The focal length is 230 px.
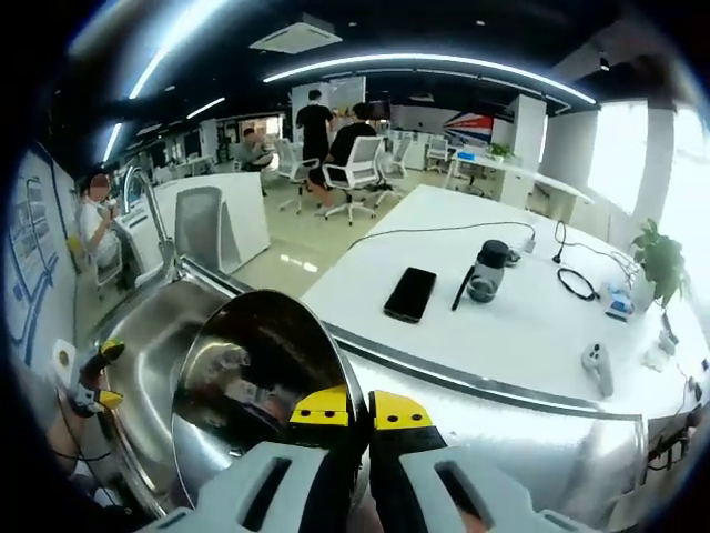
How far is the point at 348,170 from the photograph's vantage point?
2.207 meters

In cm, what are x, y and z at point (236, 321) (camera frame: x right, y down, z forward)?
(-10.3, 3.8, 16.3)

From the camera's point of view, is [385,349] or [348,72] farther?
[348,72]

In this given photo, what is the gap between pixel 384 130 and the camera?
3453 mm

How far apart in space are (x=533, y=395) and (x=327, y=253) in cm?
200.3

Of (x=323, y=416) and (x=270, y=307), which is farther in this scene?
(x=270, y=307)

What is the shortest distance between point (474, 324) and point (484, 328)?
0.074 ft

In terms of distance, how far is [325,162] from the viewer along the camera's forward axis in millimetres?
2335

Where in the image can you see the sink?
(149, 332)

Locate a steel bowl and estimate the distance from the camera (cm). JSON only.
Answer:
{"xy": [261, 383], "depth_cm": 16.2}

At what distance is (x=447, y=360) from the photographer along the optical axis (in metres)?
0.361

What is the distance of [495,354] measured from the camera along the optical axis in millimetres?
363

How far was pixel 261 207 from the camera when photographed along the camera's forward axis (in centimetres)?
191.6

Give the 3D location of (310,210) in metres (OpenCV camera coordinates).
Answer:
(-0.756, -0.839, 2.982)

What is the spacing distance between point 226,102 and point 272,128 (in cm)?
144.0

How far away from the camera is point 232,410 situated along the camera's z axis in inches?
5.97

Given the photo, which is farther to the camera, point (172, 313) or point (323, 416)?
point (172, 313)

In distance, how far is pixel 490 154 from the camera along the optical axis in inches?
124.60

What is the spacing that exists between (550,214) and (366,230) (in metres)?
3.267
